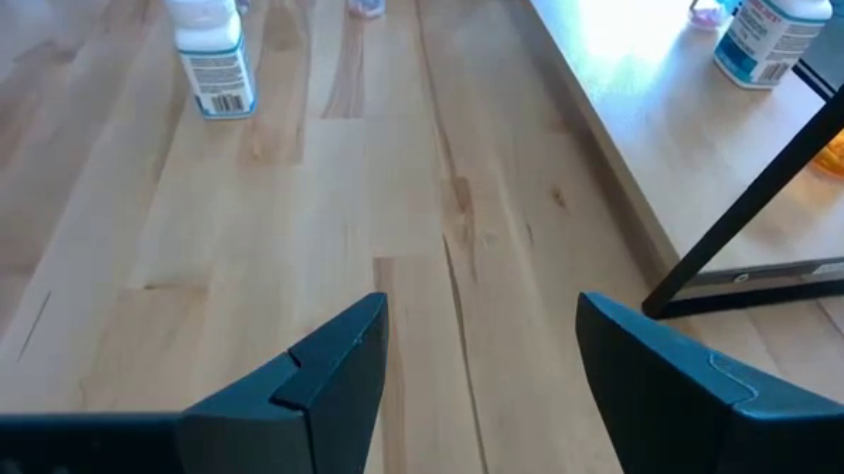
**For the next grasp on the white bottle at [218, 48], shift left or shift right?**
left

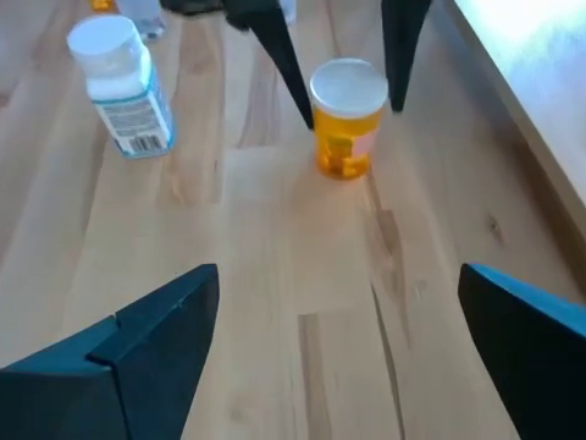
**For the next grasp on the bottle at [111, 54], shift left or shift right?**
left

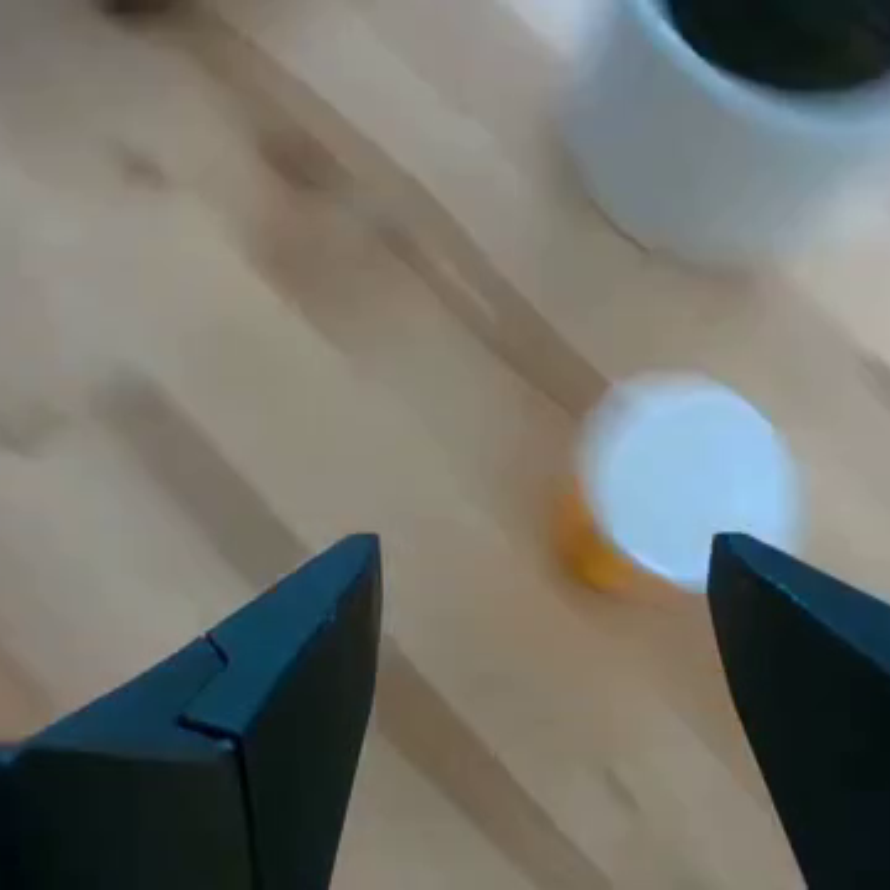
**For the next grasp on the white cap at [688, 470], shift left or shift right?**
right

